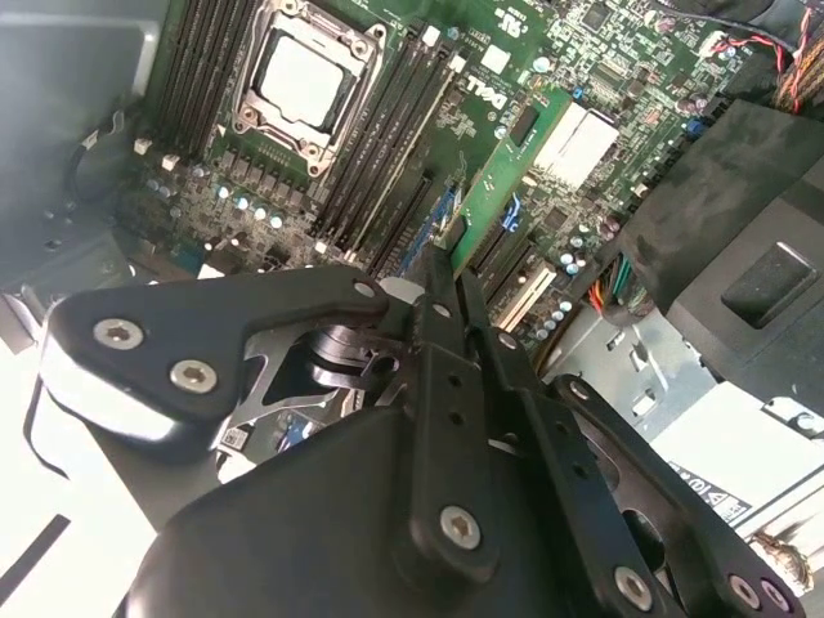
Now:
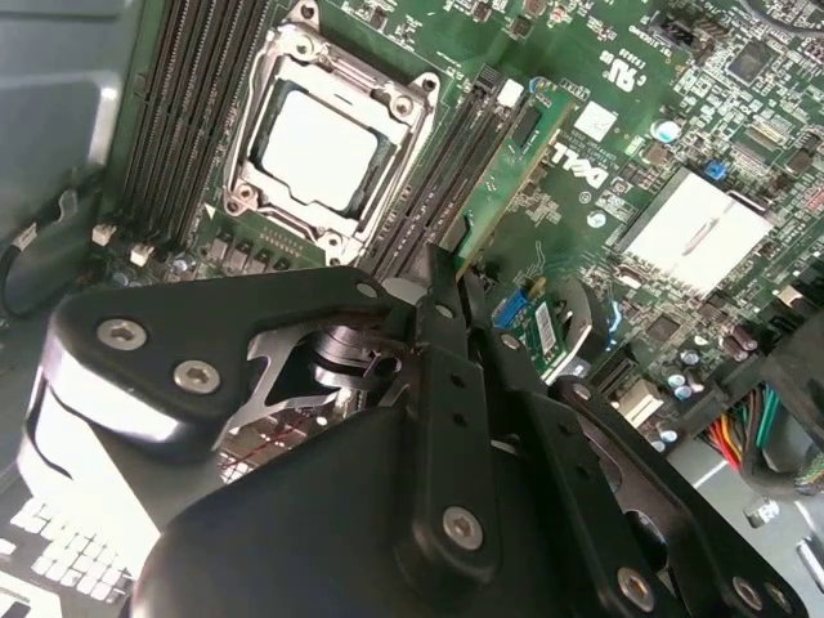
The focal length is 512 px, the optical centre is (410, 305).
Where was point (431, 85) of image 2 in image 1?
[381, 33]
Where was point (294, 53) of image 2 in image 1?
[284, 9]
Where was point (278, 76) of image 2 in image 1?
[273, 26]
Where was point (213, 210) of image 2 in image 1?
[224, 129]
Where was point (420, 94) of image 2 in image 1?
[372, 39]
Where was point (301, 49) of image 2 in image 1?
[289, 6]
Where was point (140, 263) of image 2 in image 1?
[169, 168]
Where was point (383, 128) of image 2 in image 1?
[346, 64]
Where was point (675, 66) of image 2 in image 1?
[546, 19]
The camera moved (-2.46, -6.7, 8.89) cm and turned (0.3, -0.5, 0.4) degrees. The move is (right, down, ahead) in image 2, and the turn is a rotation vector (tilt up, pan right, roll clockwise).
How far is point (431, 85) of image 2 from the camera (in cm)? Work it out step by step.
Same point in image 1: (381, 33)
Lens distortion: small
Without the rotation = (381, 33) rotated by (-0.3, 0.5, -0.4) degrees = (384, 37)
Shift in y = 37 - 85 = -48 px
Pixels from centre = 37 - 305 = -268 px
Depth = (focal length * move down - pixels from centre * move ahead) / shift = (512 * (-6.7) - (-268) * 8.89) / (-48) = (-3430.4 - (-2382.52)) / (-48) = -1047.88 / (-48) = 21.8 cm
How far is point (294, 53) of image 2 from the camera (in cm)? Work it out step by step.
Same point in image 1: (284, 9)
Lens distortion: small
Without the rotation = (284, 9) rotated by (-0.3, 0.5, -0.4) degrees = (287, 14)
Shift in y = 14 - 53 = -39 px
Pixels from centre = 14 - 305 = -291 px
Depth = (focal length * move down - pixels from centre * move ahead) / shift = (512 * (-6.7) - (-291) * 8.89) / (-39) = (-3430.4 - (-2586.99)) / (-39) = -843.41 / (-39) = 21.6 cm
